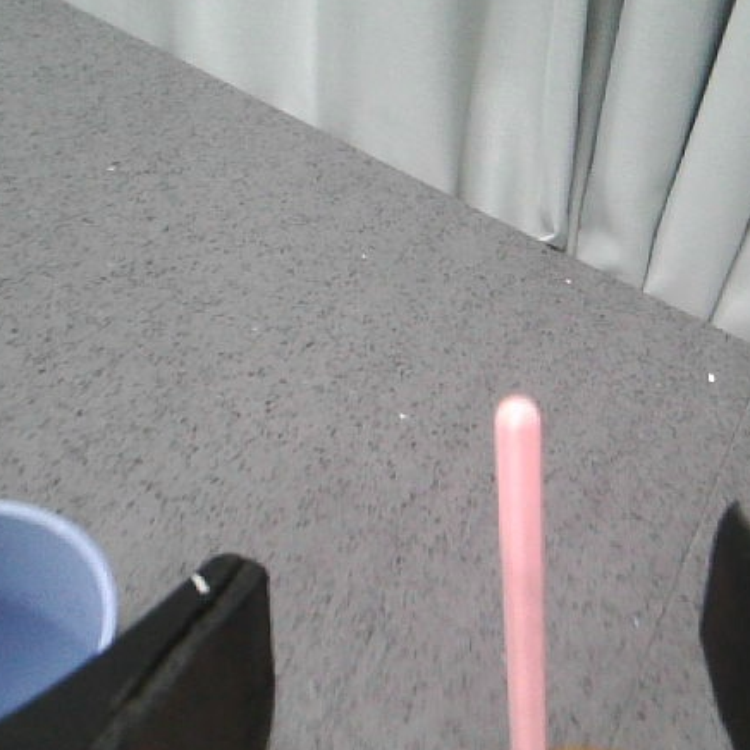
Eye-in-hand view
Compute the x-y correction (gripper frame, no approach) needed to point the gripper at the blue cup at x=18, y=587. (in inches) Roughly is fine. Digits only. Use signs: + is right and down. -5, 3
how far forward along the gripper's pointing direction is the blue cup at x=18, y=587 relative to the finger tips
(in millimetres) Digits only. 111
